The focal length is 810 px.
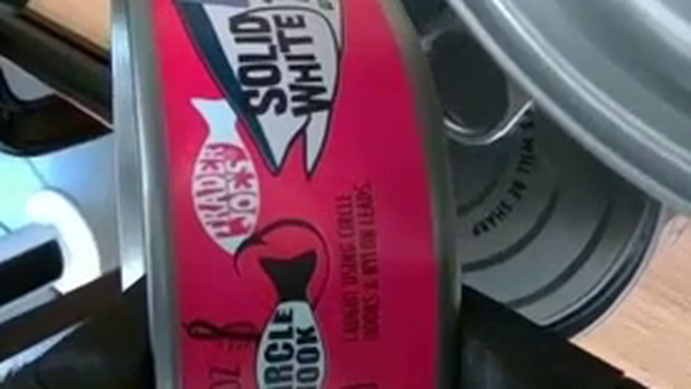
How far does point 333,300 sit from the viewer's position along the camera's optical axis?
0.088 m

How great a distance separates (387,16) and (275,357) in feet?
0.143

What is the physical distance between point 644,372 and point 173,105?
0.154 meters

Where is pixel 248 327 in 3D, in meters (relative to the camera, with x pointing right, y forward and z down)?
(-0.011, 0.085, 0.014)

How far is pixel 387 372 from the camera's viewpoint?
9.1 centimetres

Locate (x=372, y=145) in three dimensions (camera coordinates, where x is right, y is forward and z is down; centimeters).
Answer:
(0.3, 9.2, -0.6)

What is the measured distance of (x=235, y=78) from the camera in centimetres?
8.9

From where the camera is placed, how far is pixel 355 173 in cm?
9.0

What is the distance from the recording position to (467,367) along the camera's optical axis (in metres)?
0.094

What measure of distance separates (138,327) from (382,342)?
0.087 feet

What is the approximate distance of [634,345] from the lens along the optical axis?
20.2 centimetres

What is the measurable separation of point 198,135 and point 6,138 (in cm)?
31.8

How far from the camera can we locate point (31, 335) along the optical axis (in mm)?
195

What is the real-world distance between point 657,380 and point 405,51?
13.6 cm

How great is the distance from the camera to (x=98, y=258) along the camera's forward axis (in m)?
1.895

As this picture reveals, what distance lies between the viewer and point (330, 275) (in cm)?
8.8

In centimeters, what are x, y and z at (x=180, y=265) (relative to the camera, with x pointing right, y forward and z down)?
(-1.7, 8.4, 0.7)
